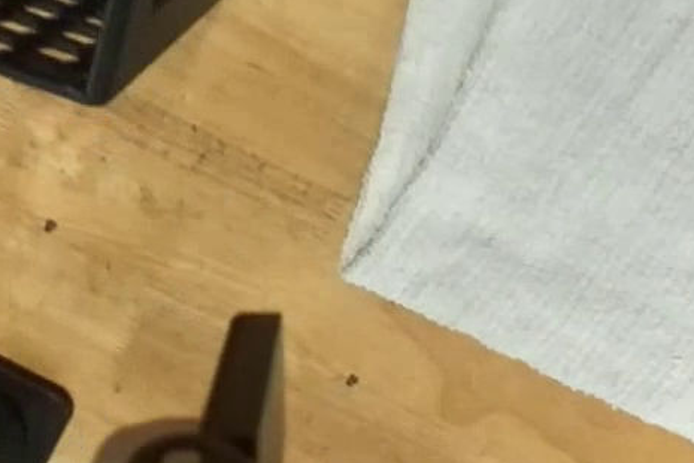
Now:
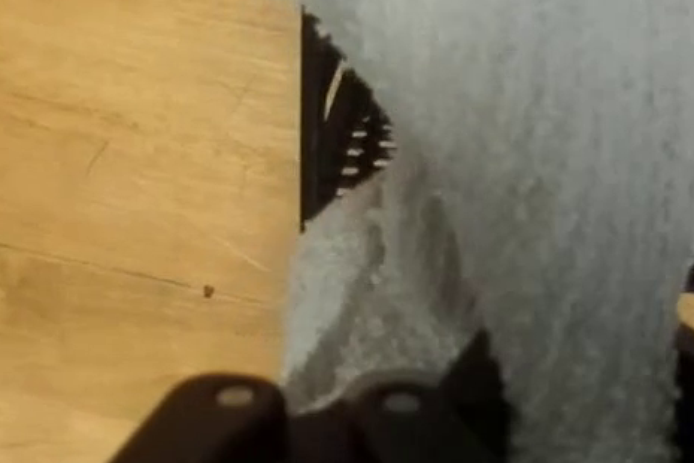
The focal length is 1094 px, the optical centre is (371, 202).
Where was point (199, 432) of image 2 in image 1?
on the gripper
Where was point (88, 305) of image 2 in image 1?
out of view
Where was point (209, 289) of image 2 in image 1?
out of view
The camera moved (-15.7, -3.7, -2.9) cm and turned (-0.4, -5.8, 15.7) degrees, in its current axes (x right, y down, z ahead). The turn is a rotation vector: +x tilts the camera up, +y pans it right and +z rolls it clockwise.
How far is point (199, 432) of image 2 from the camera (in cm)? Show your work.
In image 1: it moves with the camera, so can't triangulate
Estimated depth ≈ 11.4 cm
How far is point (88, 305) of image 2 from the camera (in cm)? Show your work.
In image 1: out of view, so can't triangulate
Estimated depth ≈ 49.4 cm
